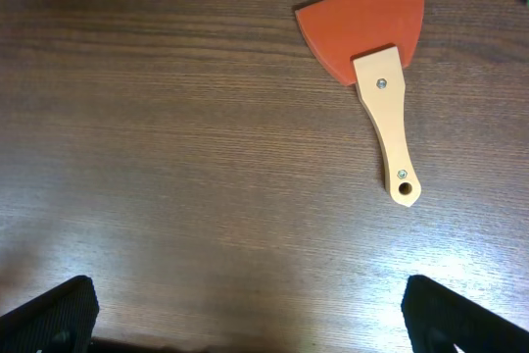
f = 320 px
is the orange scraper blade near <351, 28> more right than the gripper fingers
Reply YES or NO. YES
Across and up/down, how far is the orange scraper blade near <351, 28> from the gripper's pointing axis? 0.084 meters to the right and 0.073 meters up
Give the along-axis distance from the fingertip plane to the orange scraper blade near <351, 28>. 0.208 meters
